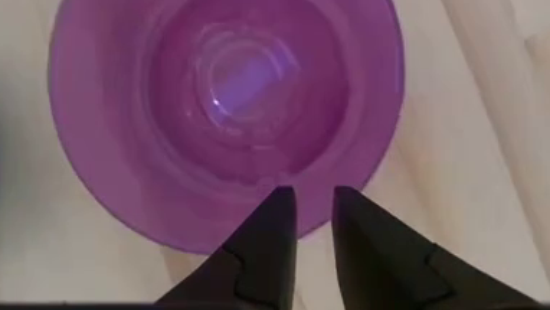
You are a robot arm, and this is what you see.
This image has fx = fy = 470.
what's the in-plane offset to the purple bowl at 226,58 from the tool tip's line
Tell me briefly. 1.3 in left and 0.5 in up, roughly.
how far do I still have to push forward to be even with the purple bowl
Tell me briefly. 3.8 in along the approach axis.
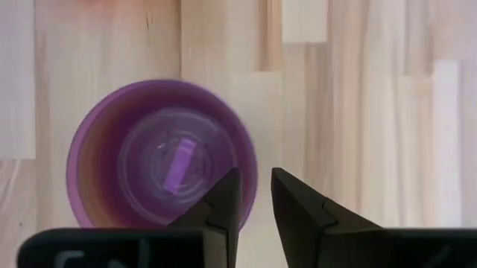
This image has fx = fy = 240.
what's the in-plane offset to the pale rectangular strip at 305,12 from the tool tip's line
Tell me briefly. 2.1 in right and 3.3 in up, roughly.
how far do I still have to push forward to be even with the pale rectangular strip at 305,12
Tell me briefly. 6.1 in along the approach axis.
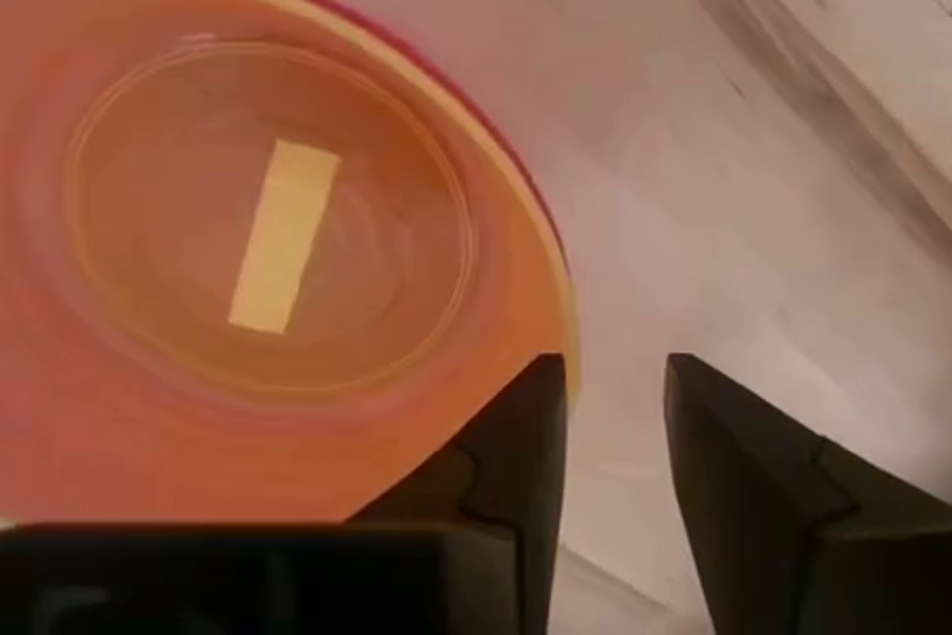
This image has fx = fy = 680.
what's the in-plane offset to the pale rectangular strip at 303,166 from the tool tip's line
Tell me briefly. 2.6 in left and 1.0 in up, roughly.
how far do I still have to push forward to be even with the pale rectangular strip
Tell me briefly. 1.8 in along the approach axis.
